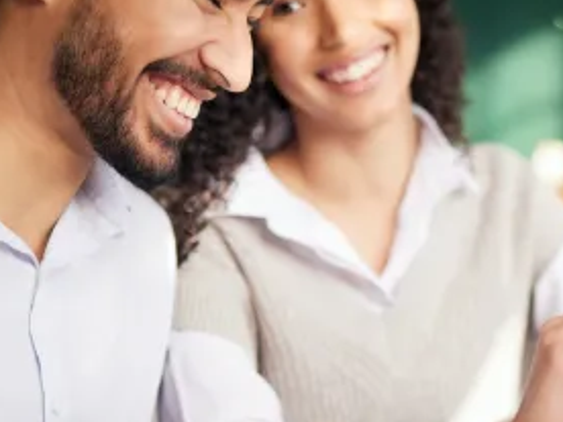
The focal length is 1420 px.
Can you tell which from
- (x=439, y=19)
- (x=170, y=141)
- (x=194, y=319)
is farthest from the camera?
(x=439, y=19)

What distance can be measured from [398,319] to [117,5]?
69 cm

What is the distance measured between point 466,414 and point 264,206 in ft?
1.34

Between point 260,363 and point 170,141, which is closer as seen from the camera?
point 170,141

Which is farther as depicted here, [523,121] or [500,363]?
[523,121]

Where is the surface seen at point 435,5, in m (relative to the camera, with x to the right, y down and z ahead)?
(0.23, -0.31, 2.12)

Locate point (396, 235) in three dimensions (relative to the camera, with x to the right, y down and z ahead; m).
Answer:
(0.15, 0.03, 1.90)

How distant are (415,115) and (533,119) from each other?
12.1 ft

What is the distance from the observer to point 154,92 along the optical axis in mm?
1362

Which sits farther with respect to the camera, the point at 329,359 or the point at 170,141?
the point at 329,359

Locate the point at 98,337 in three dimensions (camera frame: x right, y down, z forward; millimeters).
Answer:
(-185, 130, 1477)

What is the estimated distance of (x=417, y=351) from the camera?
1.86 m

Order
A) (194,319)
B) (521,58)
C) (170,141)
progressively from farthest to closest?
(521,58), (194,319), (170,141)

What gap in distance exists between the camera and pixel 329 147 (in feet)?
6.22

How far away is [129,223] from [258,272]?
11.2 inches

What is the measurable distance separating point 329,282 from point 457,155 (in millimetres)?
308

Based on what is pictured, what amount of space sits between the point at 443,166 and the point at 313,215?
248 millimetres

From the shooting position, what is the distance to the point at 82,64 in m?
1.34

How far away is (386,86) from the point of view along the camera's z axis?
6.09 ft

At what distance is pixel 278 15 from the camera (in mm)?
1813

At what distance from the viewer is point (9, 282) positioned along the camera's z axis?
138 cm

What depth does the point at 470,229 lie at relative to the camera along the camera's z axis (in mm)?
1973

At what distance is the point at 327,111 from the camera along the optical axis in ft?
6.05
